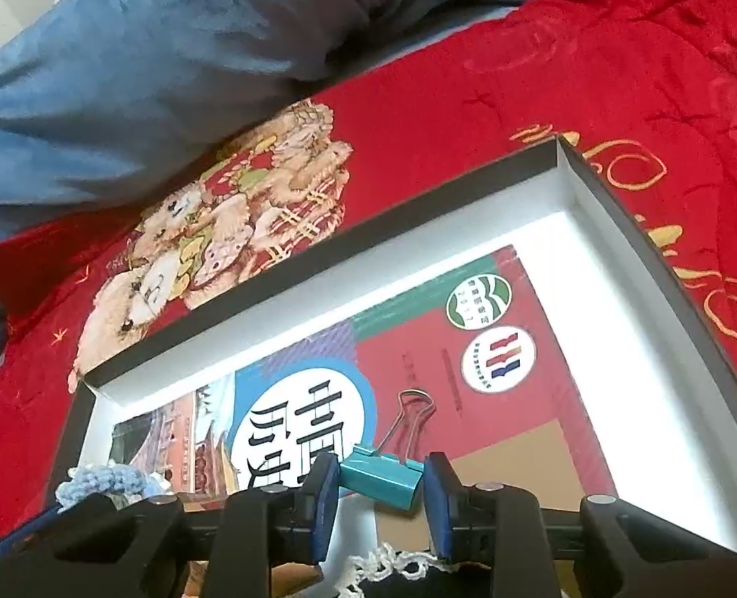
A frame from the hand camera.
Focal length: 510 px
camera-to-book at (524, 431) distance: 168 mm
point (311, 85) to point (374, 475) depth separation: 430 mm
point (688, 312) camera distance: 131 mm
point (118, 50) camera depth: 430 mm
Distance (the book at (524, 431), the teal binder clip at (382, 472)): 60 mm
